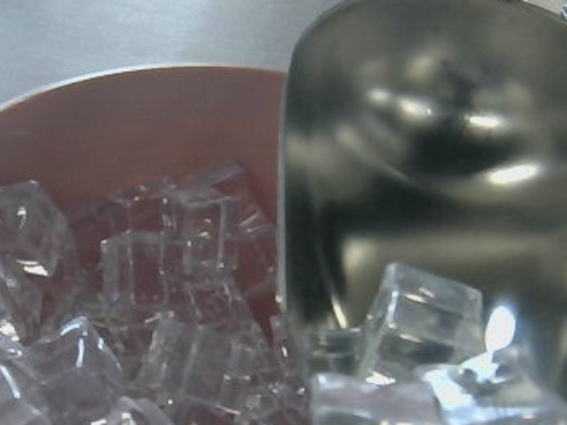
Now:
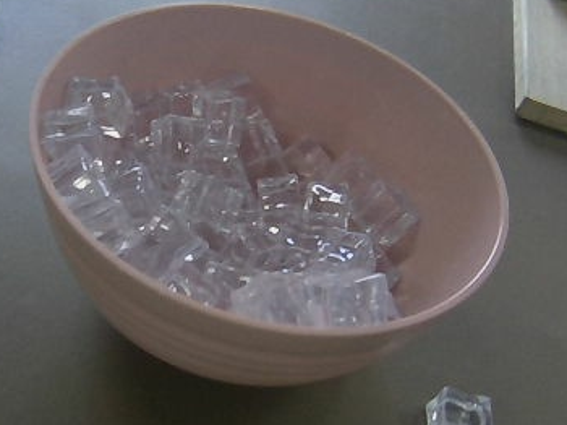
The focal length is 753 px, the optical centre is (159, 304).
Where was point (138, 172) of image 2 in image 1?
[79, 332]
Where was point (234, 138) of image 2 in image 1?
[227, 257]
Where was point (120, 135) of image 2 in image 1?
[49, 271]
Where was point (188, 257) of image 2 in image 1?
out of view
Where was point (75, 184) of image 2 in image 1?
out of view
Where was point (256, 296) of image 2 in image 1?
out of view
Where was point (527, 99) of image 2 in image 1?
out of view
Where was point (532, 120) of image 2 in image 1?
out of view
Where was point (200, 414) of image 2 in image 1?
out of view
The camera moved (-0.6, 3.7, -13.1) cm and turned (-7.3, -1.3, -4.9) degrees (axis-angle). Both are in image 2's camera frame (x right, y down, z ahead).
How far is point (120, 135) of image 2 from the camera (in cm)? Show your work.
Same point in image 1: (49, 271)
Lens distortion: small
Without the rotation = (49, 271) rotated by (7.3, 1.3, 4.9) degrees = (72, 165)
Parallax in x = 72 - 120 = -48 px
Pixels from centre = 72 - 159 = -87 px
Depth = (focal length * move right - pixels from centre * move ahead) / parallax = (753 * (-0.6) - (-87) * (-13.1)) / (-48) = (-451.8 - 1139.7) / (-48) = -1591.5 / (-48) = 33.2 cm
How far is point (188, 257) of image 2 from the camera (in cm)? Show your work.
Same point in image 1: out of view, so can't triangulate
Depth by eye ~ 30.4 cm
